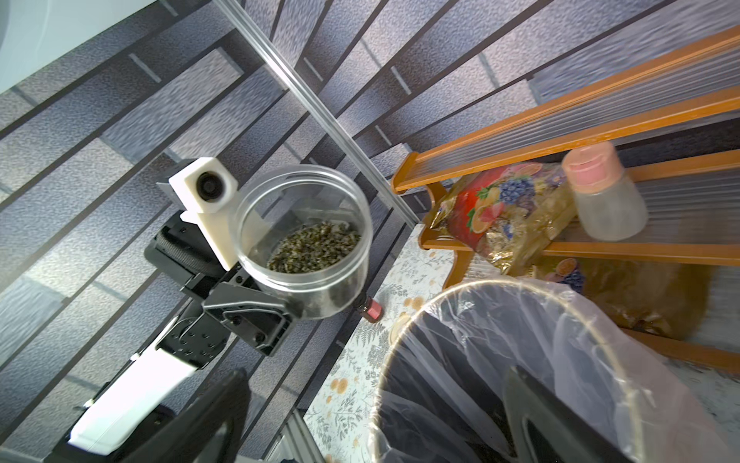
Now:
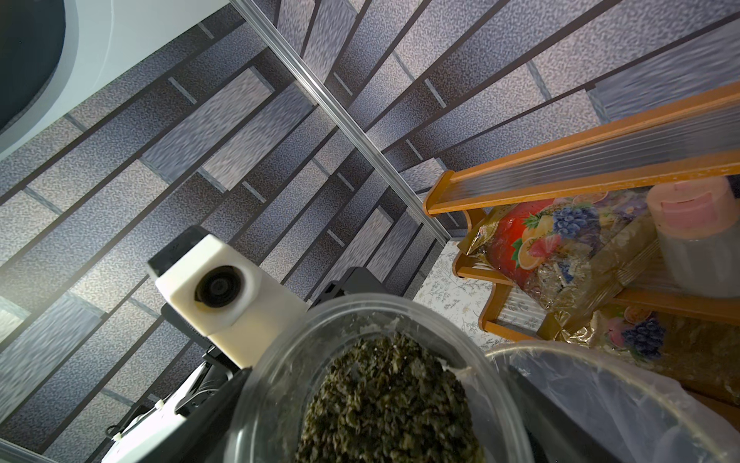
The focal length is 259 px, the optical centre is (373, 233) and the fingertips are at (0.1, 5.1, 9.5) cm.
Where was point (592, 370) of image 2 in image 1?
[516, 290]
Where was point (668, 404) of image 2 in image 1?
[560, 300]
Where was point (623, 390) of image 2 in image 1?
[535, 300]
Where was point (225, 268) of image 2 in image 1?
[213, 174]
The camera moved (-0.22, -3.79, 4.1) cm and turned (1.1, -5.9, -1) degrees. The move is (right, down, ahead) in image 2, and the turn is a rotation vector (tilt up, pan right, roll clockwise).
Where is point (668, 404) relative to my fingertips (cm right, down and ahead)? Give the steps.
In image 1: (560, 300)
Lens distortion: small
Corrected for the turn = (560, 300) rotated by (-1.1, 5.9, 1) degrees = (604, 315)
Disparity in y = 315 - 404 = -89 px
Pixels from centre = 315 - 233 = 82 px
Depth = (focal length × move down - pixels from centre × move ahead) / disparity = (259 × (-3.79) - 82 × 4.1) / (-89) = (-981.61 - 336.2) / (-89) = -1317.81 / (-89) = 14.8 cm
Right of the camera ≈ 16.9 cm
Down from the camera ≈ 9.2 cm
From the fingertips = (right, down, depth) - fingertips = (16.9, 9.2, 14.8) - (0.1, 5.1, 9.5) = (16.8, 4.1, 5.3) cm
Between the fingers? no
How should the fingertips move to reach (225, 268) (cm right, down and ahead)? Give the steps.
In image 1: (213, 174)
Lens distortion: small, but non-square pixels can throw off triangulation
Depth by eye ≈ 11.7 cm
Right of the camera = (x - centre x) × depth / focal length = (225 - 373) × 11.7 / 259 = -6.7 cm
Down from the camera = (y - centre y) × depth / focal length = (268 - 233) × 11.7 / 259 = 1.6 cm
From the fingertips = (right, down, depth) - fingertips = (-6.7, 1.6, 11.7) - (0.1, 5.1, 9.5) = (-6.8, -3.5, 2.2) cm
Between the fingers? no
